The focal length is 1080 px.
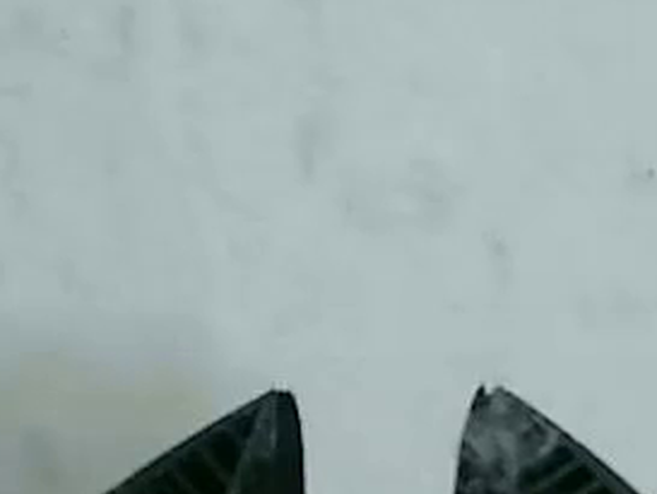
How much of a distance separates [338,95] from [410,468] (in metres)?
0.066

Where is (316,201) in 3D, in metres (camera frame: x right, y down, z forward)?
(-0.002, -0.008, 0.187)

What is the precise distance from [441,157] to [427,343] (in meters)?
0.035

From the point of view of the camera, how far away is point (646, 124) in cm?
21.0

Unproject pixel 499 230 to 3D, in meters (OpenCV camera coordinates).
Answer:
(0.031, -0.003, 0.196)

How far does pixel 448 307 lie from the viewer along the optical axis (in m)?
0.189

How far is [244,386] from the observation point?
6.89 inches

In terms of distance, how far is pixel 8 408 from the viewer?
0.166 metres

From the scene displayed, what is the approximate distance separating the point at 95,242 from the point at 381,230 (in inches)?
1.90

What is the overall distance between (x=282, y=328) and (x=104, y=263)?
3.0 cm

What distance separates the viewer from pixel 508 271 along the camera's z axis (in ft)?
0.637

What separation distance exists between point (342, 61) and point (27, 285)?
68mm

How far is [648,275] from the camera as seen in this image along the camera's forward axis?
0.663ft

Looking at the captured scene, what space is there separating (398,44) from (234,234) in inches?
1.93

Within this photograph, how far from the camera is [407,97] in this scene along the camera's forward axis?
198 mm

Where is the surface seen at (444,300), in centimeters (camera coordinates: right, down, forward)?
(2.0, 0.9, 18.9)

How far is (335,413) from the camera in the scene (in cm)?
17.7

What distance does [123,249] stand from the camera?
17.4 cm
